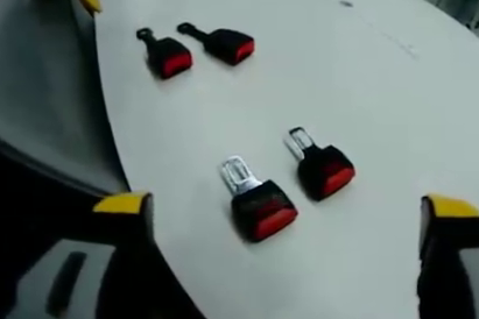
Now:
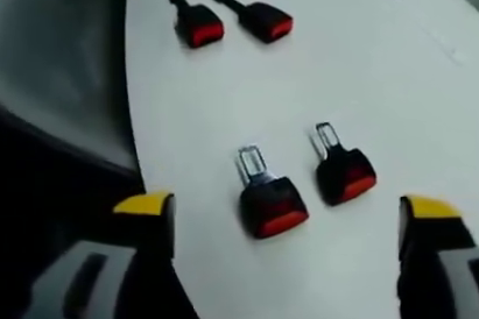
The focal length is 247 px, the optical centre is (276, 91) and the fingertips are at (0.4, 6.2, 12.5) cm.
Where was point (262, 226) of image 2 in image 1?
[256, 229]
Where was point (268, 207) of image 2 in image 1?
[259, 211]
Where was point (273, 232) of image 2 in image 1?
[267, 234]
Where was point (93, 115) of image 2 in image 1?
[81, 146]
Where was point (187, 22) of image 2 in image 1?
[156, 55]
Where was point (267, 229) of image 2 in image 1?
[261, 232]
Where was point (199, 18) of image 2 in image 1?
[168, 50]
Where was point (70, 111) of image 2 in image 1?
[60, 142]
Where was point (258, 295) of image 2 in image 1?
[264, 296]
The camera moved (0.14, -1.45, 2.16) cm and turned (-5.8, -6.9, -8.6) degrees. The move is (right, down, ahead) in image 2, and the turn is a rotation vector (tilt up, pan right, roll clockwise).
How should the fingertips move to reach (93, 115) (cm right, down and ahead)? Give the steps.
Same point in image 1: (81, 146)
Lens distortion: too large to triangulate
Depth ≈ 19.2 cm
Right of the camera ≈ -17.8 cm
Down from the camera ≈ 2.4 cm
Offset = (right, down, depth) - fingertips = (-17.8, 2.4, 19.2) - (0.4, 6.2, 12.5) = (-18.2, -3.8, 6.7) cm
If I closed now, would that point be between the fingertips? no
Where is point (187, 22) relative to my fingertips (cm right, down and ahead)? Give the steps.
Same point in image 1: (156, 55)
Lens distortion: too large to triangulate
Depth ≈ 30.3 cm
Right of the camera ≈ -11.8 cm
Down from the camera ≈ -9.1 cm
Offset = (right, down, depth) - fingertips = (-11.8, -9.1, 30.3) - (0.4, 6.2, 12.5) = (-12.2, -15.3, 17.8) cm
If I closed now, would that point be between the fingertips? no
